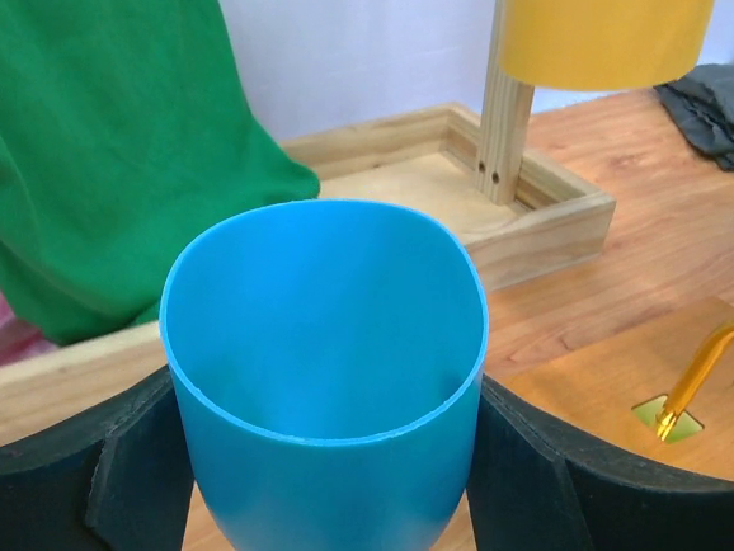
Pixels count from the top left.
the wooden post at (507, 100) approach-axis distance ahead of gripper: 314 millimeters
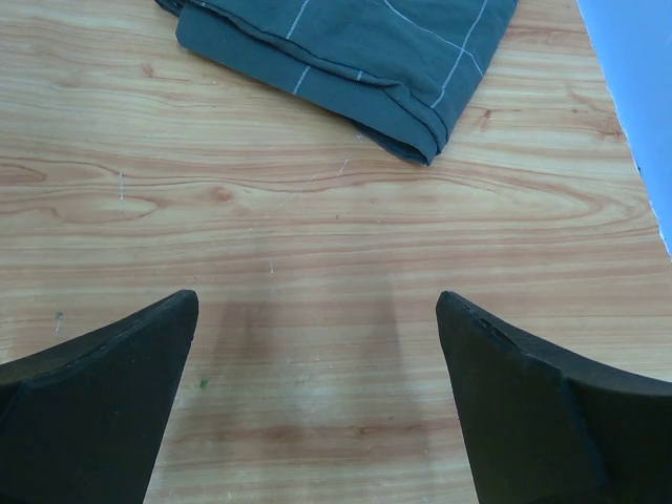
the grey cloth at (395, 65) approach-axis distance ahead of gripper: 129 millimeters
